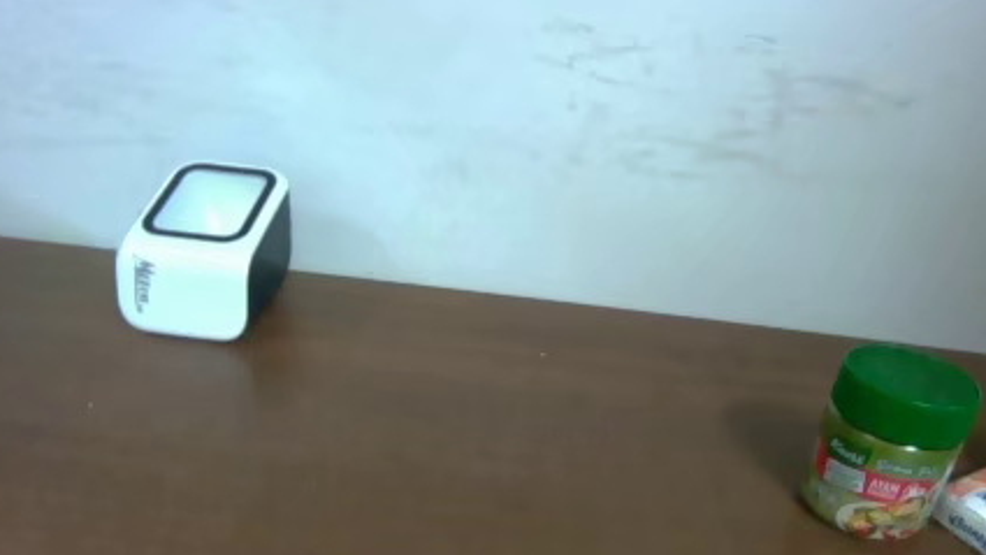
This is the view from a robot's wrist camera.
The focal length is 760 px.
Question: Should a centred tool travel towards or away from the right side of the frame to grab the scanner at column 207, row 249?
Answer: away from

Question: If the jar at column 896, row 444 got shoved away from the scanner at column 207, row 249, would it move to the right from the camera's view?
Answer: yes

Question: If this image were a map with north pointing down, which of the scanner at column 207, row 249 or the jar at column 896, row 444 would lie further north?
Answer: the jar

